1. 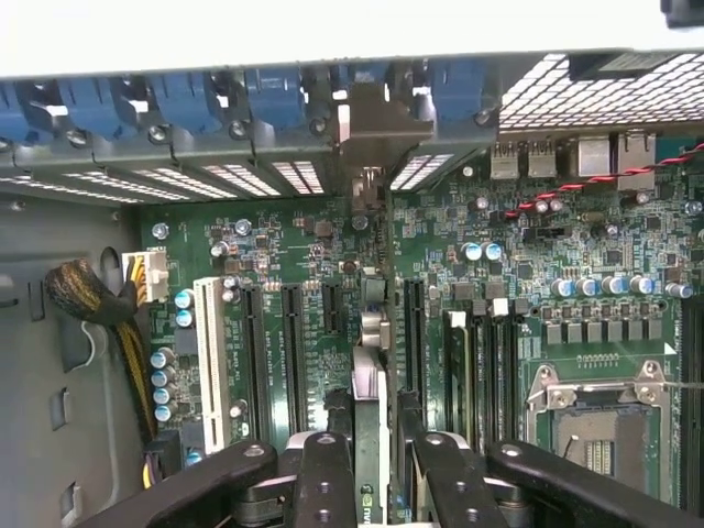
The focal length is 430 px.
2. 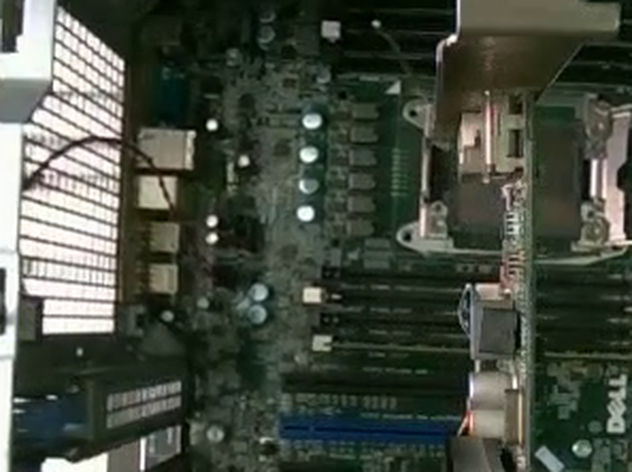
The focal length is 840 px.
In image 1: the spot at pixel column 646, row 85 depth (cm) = 13
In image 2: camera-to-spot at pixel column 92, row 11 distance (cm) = 32
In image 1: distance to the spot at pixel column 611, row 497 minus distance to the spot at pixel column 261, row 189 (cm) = -10
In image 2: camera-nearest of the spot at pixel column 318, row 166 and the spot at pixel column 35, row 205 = spot at pixel column 35, row 205
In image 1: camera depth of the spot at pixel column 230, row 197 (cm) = 20
